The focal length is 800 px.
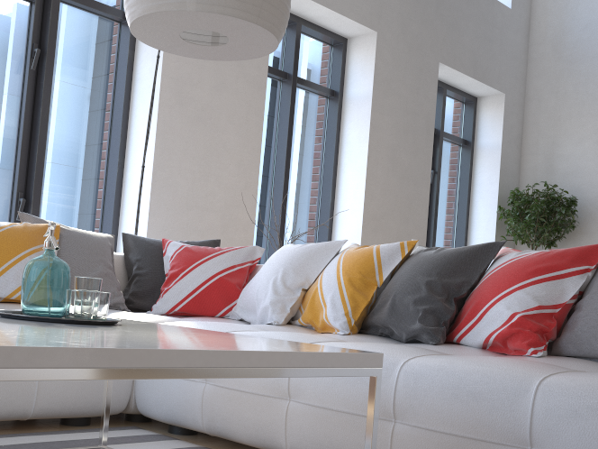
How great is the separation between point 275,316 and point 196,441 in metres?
0.67

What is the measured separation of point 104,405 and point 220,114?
11.8ft

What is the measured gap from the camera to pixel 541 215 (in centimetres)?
852

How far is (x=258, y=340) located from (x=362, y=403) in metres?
0.53

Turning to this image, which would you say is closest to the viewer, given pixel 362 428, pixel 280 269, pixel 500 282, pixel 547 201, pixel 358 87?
pixel 362 428

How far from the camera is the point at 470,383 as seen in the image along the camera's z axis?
210cm

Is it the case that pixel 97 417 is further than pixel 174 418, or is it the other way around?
pixel 97 417

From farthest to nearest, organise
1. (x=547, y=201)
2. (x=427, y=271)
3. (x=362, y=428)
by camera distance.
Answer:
1. (x=547, y=201)
2. (x=427, y=271)
3. (x=362, y=428)

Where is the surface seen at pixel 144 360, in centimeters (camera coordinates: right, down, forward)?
(-26, 23, 135)

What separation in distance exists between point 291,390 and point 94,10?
3931 millimetres

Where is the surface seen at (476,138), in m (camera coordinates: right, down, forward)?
(1.99, -0.96, 9.07)

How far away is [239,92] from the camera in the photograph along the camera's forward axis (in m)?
6.01

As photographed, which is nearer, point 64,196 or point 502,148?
point 64,196

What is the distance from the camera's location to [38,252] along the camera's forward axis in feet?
11.4

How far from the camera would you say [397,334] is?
9.92ft

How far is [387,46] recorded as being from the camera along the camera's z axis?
735 centimetres

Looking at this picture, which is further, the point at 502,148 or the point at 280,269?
the point at 502,148

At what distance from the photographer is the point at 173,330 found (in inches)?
81.6

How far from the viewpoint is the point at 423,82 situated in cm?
777

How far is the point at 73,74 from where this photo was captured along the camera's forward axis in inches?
217

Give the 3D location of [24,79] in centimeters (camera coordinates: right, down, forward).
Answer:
(-180, -95, 523)

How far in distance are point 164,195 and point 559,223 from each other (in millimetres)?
4533

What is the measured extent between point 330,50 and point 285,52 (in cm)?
62
